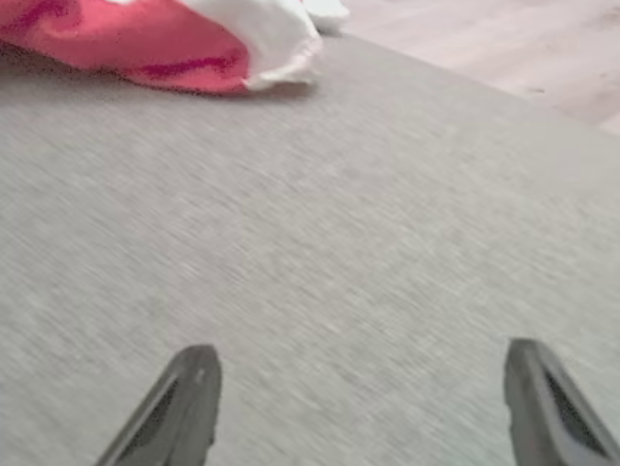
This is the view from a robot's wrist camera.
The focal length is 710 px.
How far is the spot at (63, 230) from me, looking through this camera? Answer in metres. I'd say 0.199 metres.
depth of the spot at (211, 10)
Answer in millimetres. Roughly 277 millimetres.
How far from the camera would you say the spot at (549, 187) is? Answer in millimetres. Maybe 245 millimetres.
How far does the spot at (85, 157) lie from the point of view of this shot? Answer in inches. It's roughly 9.2 inches from the lens.
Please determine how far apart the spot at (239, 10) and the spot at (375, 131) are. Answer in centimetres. That's roughly 7.0 centimetres.
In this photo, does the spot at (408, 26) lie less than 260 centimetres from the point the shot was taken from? yes
